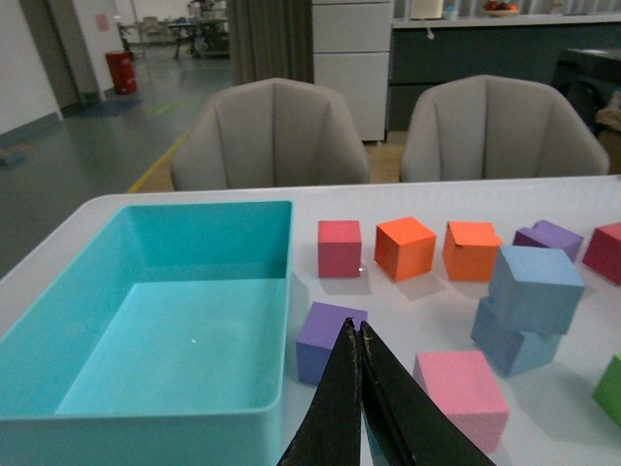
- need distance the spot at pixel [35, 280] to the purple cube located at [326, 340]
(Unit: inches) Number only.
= 18.2
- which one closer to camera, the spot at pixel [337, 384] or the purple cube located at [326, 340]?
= spot at pixel [337, 384]
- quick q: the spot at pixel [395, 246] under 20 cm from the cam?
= No
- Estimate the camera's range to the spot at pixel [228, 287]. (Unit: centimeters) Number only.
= 52.9
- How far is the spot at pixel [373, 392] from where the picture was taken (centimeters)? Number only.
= 7.6
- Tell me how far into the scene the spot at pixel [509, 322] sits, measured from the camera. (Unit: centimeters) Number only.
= 36.5
